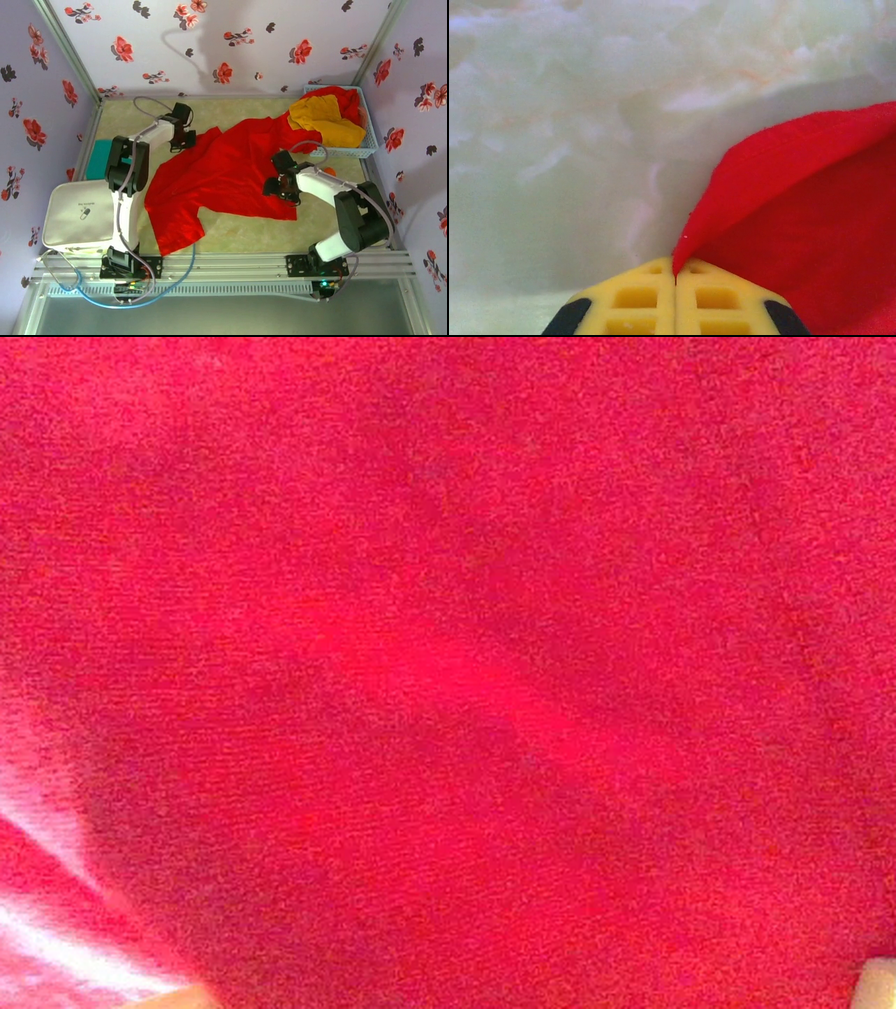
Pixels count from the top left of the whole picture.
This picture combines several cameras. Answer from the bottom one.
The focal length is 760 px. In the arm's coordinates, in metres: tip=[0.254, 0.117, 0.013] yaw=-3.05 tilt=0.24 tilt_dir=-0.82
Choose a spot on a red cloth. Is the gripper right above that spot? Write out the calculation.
Red cloth: at (513, 627)
Where the gripper would land: (571, 1003)
Gap right in the picture ≈ -0.005 m
Gap up in the picture ≈ 0.047 m
Picture right, in the arm's axes = (cos(yaw), sin(yaw)) = (cos(-3.05), sin(-3.05)) = (-0.996, -0.091)
Picture up, in the arm's axes = (-sin(yaw), cos(yaw)) = (0.091, -0.996)
Move = gap right × picture right + gap up × picture up = -0.005 × (-0.996, -0.091) + 0.047 × (0.091, -0.996) = (0.009, -0.046) m
Target = tip + move = (0.254, 0.117) + (0.009, -0.046) = (0.263, 0.071) m
Length of the move = √(0.009² + (-0.046)²) = 0.047 m
Lined up (within 0.02 m)? 0.047 ≥ 0.02, so no
